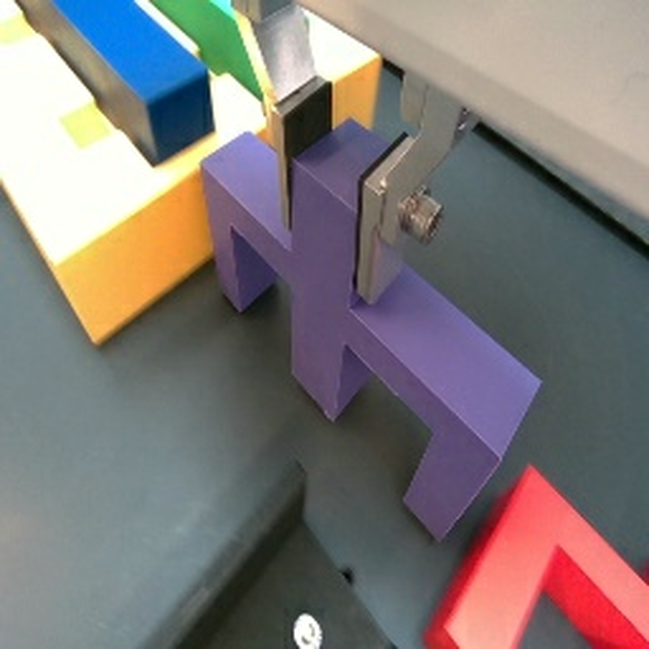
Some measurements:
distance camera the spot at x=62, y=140 20.9 cm.
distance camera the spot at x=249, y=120 22.8 cm.
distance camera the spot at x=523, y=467 20.2 cm.
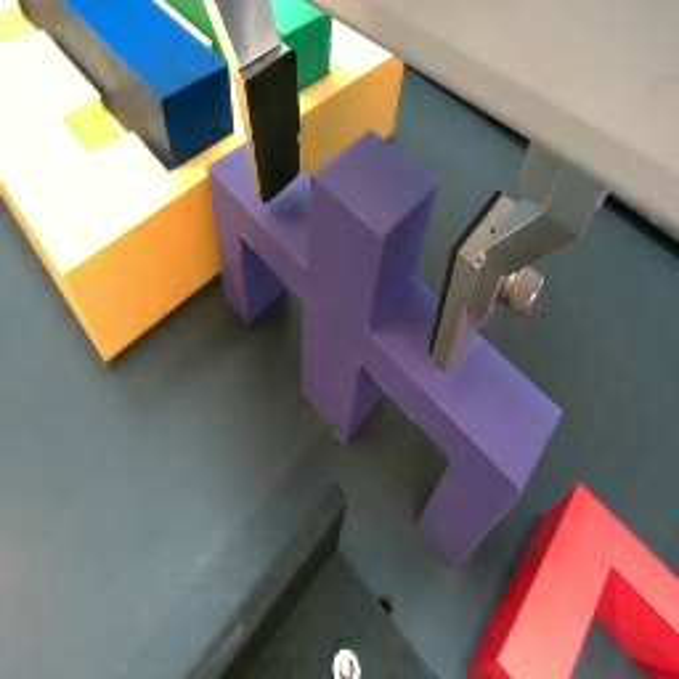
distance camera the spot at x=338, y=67 25.2 cm.
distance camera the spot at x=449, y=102 34.6 cm.
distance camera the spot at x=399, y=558 17.8 cm.
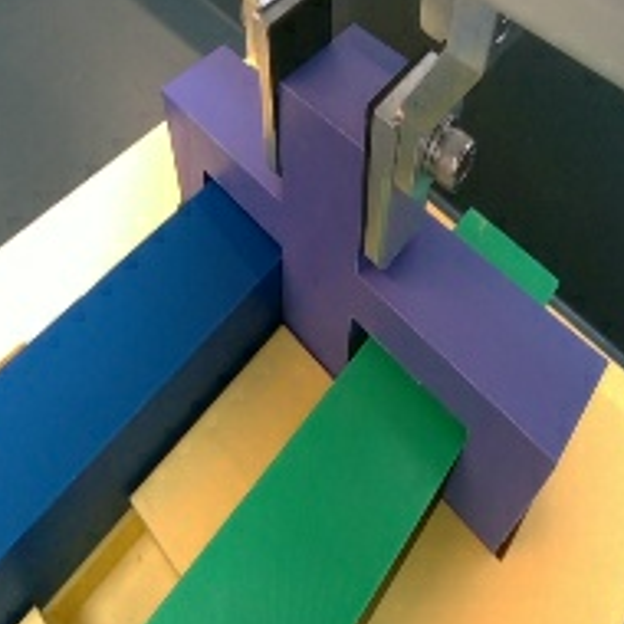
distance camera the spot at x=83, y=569 16.4 cm.
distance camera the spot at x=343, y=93 13.1 cm.
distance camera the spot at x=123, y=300 16.1 cm.
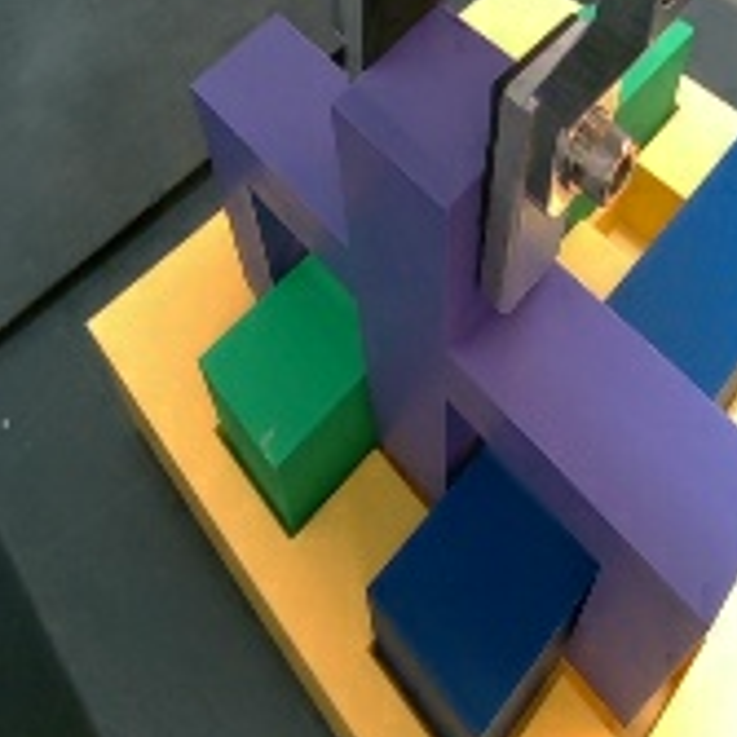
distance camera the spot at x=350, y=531 20.4 cm.
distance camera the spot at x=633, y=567 12.9 cm.
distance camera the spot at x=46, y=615 25.7 cm.
